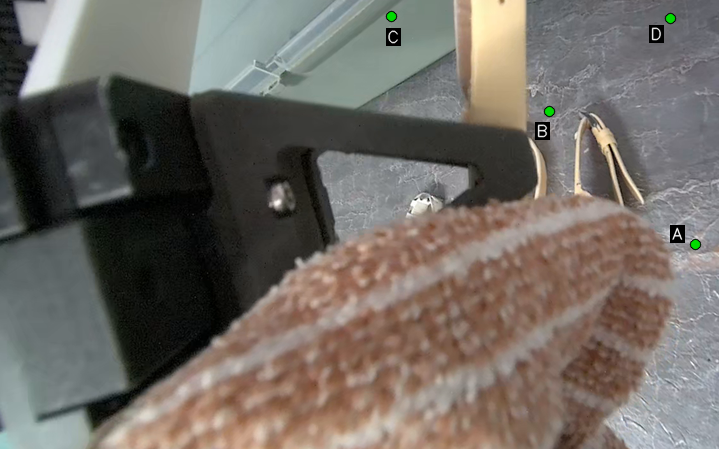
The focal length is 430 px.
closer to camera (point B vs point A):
point A
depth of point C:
32.4 cm
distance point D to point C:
19.4 cm
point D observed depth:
23.1 cm
